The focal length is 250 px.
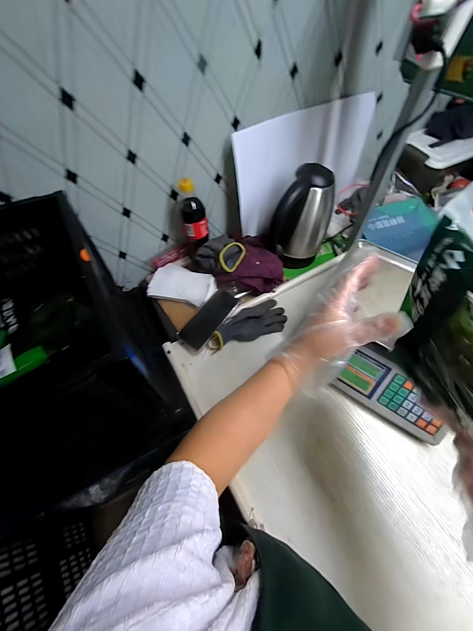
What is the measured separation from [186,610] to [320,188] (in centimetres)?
66.4

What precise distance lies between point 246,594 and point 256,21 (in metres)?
0.749

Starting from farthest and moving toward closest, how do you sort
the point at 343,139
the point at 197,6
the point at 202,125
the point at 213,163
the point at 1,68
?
the point at 343,139 > the point at 213,163 > the point at 202,125 > the point at 197,6 > the point at 1,68

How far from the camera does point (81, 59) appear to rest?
15.52 inches

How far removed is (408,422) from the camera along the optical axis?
46.1 centimetres

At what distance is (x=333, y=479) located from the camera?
17.83 inches

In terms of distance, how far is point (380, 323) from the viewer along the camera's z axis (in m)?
0.246

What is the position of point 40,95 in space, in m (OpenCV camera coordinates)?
(-0.286, -0.322, 0.400)

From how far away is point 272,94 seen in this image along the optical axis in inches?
21.55

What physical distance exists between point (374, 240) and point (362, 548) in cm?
71.3

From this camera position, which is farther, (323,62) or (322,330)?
(323,62)

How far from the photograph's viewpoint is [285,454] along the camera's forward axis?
467 mm

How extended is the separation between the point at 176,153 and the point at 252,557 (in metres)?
0.654

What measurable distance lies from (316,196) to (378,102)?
38.6 centimetres

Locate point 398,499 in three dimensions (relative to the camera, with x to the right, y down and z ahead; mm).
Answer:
(299, 340, 432)

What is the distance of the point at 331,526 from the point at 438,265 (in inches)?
18.02

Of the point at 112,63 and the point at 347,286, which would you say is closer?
the point at 347,286

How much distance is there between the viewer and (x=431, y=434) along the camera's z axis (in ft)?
1.438

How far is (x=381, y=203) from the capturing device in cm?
83.4

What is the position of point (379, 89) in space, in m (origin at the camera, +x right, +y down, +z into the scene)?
(0.377, -0.592, 0.671)

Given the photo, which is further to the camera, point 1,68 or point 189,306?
point 189,306

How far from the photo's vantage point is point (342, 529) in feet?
1.370

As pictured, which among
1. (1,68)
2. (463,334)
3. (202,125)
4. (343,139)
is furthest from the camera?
(343,139)
